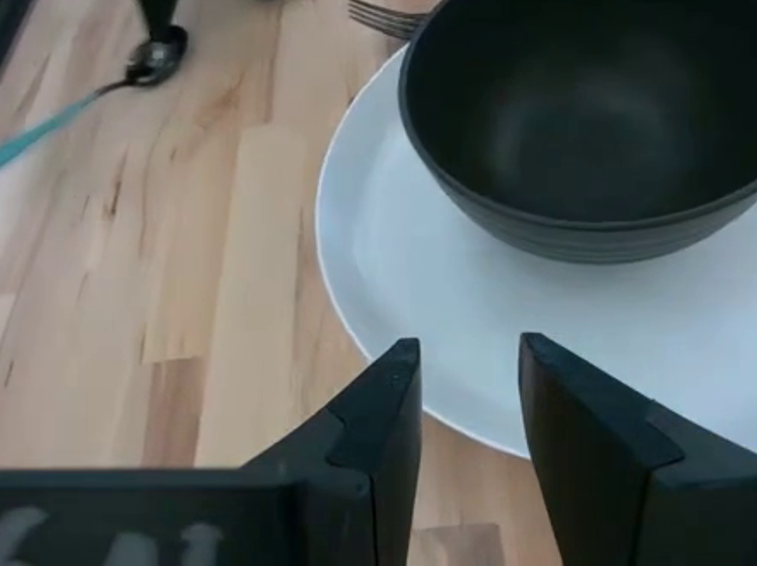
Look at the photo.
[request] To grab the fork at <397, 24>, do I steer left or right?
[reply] For the fork at <397, 24>, it's left.
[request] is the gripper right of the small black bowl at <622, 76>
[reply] no
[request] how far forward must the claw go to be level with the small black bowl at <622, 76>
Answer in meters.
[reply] Approximately 0.177 meters.
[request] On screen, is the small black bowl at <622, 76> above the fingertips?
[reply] Yes.
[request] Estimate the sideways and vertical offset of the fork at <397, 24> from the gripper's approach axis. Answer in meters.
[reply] The gripper should go 0.023 meters left and 0.078 meters up.
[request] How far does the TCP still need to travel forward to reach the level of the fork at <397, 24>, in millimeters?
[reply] I'd say 294 millimeters.
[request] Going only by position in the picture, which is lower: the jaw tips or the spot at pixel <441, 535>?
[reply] The spot at pixel <441, 535> is lower in the picture.
